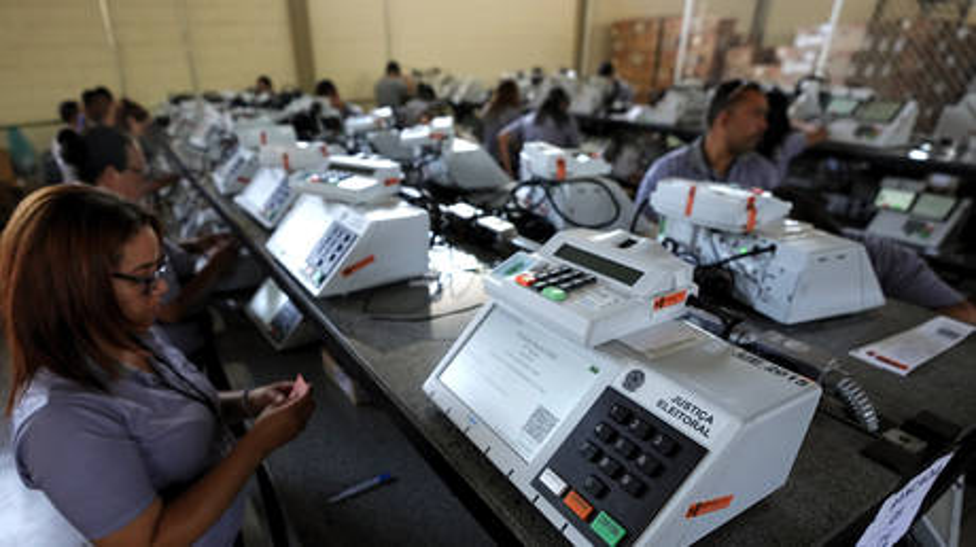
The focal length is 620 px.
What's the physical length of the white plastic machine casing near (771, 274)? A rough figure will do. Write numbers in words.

thirty-eight centimetres

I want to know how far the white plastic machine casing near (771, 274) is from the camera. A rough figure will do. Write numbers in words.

ninety-three centimetres

